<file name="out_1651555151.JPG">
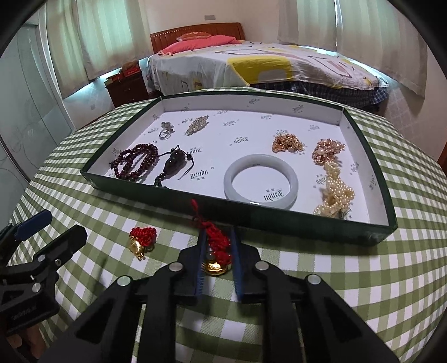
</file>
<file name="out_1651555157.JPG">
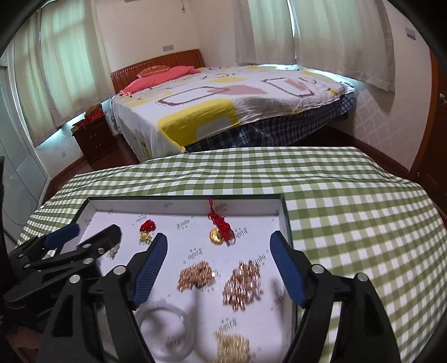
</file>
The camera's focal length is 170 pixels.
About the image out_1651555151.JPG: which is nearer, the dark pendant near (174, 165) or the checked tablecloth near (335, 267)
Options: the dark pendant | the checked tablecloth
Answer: the checked tablecloth
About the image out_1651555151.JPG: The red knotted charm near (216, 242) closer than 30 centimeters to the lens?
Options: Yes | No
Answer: Yes
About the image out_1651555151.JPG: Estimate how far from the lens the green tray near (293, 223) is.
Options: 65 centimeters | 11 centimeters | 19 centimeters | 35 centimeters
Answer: 11 centimeters
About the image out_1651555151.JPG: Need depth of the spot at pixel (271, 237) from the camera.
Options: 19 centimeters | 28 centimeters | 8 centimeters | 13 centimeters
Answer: 13 centimeters
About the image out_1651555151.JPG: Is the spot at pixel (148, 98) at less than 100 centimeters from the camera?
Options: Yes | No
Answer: No
